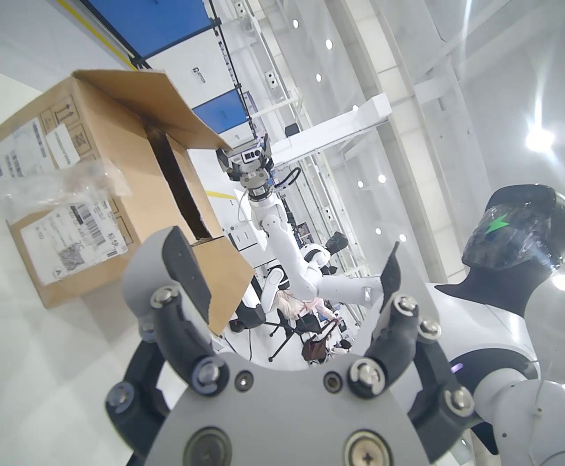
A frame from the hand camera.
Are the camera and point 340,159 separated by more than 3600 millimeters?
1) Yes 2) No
1)
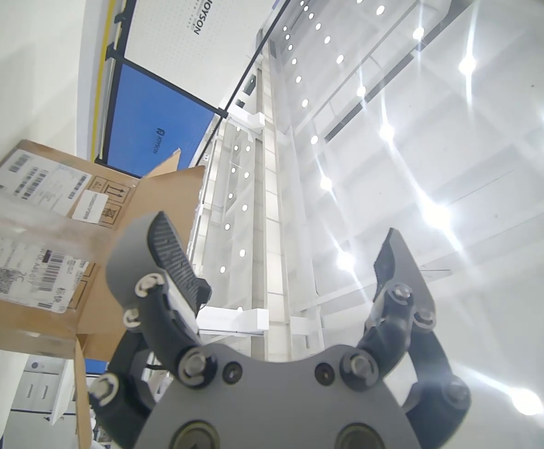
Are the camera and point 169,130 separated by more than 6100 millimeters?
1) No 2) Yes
1)
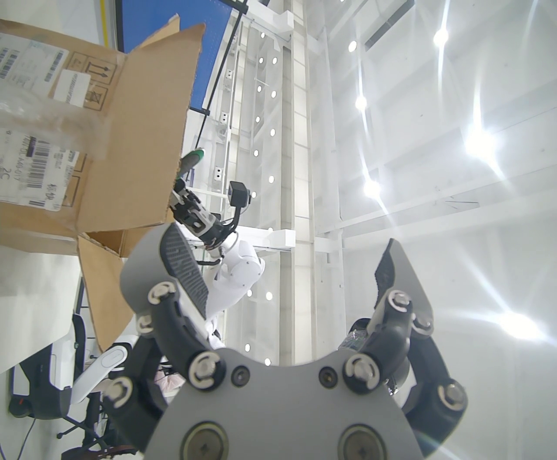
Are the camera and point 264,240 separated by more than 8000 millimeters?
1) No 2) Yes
1)
